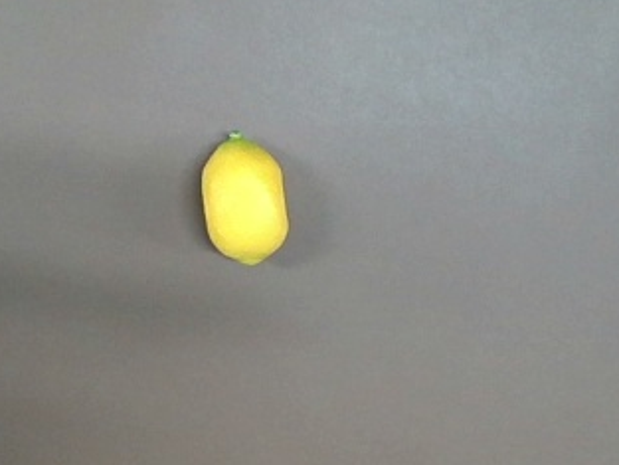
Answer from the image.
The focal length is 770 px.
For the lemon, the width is 5 centimeters.
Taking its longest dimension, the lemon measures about 9 centimeters.
